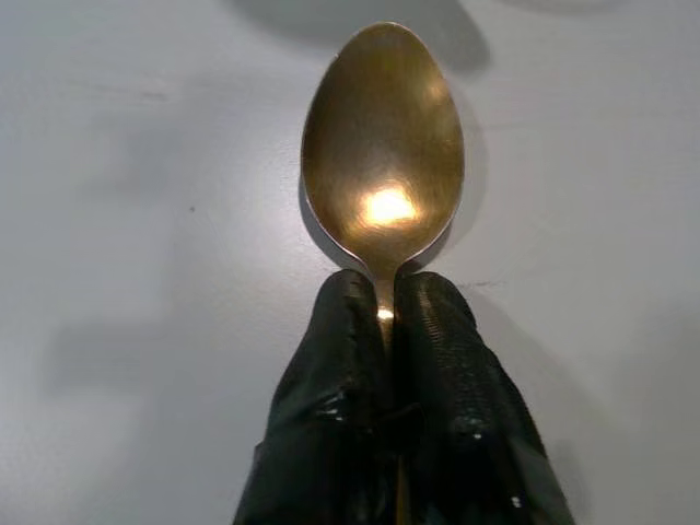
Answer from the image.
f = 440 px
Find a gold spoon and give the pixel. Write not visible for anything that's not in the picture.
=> column 383, row 152
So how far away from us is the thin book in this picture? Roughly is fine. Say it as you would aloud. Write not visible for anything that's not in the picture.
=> not visible
